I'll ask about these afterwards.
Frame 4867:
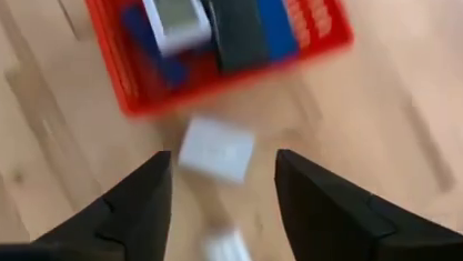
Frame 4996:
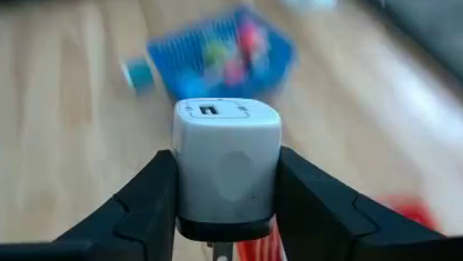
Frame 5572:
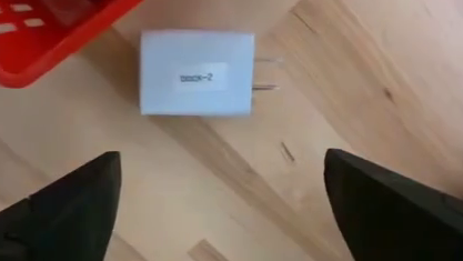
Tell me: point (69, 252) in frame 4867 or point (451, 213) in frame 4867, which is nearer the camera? Point (69, 252) in frame 4867 is nearer the lens.
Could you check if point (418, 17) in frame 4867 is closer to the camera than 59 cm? Yes.
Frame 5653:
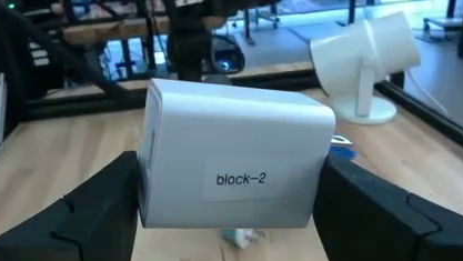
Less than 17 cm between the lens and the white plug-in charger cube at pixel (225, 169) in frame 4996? Yes.
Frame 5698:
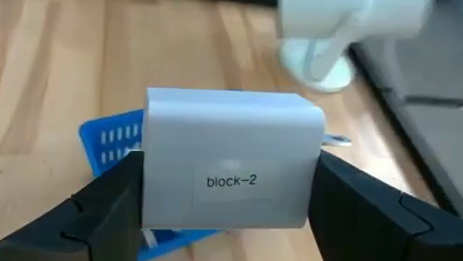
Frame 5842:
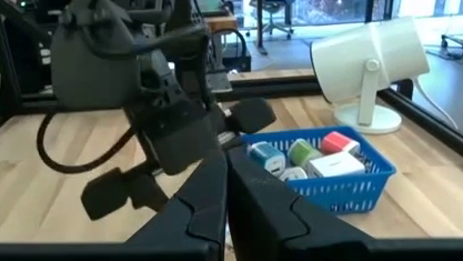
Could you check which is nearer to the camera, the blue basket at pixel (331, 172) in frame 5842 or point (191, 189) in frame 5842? Should be point (191, 189) in frame 5842.
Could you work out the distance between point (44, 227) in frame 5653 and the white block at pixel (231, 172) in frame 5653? 4.8 cm or so.
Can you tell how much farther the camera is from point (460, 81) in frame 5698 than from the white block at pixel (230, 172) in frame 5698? My estimate is 216.8 cm.
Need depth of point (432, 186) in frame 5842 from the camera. Roughly 45.6 cm from the viewpoint.
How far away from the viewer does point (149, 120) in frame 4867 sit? Close to 26.6 cm.
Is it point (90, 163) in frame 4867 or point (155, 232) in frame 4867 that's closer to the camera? point (155, 232) in frame 4867
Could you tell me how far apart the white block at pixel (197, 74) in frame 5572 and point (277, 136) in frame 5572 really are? 6.3 cm
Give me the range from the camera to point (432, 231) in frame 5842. I'd estimate 38.7 cm.
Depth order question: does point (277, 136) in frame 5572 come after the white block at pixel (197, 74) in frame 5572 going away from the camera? Yes.
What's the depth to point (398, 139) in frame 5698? It's roughly 45.9 cm from the lens.
